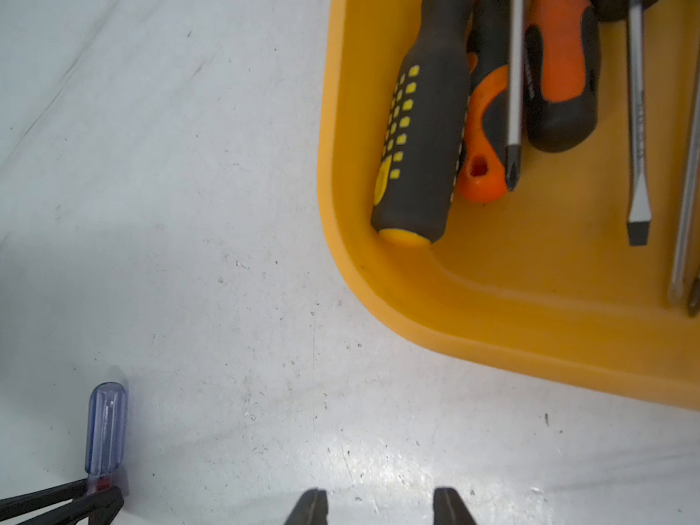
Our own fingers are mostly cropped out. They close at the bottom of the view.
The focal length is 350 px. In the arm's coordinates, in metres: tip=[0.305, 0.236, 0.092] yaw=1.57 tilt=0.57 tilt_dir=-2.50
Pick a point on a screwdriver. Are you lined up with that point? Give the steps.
Screwdriver: pixel (422, 146)
Going straight down, the gripper lands at: (441, 420)
Gap right in the image ~ 0.003 m
Gap up in the image ~ 0.100 m
Image right, in the arm's axes = (cos(yaw), sin(yaw)) = (cos(1.57), sin(1.57)) = (0.001, 1.000)
Image up, in the arm's axes = (-sin(yaw), cos(yaw)) = (-1.000, 0.001)
Move = gap right * image right + gap up * image up = 0.003 * (0.001, 1.000) + 0.100 * (-1.000, 0.001) = (-0.100, 0.003) m
New position = tip + move = (0.305, 0.236) + (-0.100, 0.003) = (0.205, 0.239) m
Distance to move = sqrt((-0.100)**2 + 0.003**2) = 0.100 m
Lined up (within 0.02 m)? 0.100 >= 0.02, so no
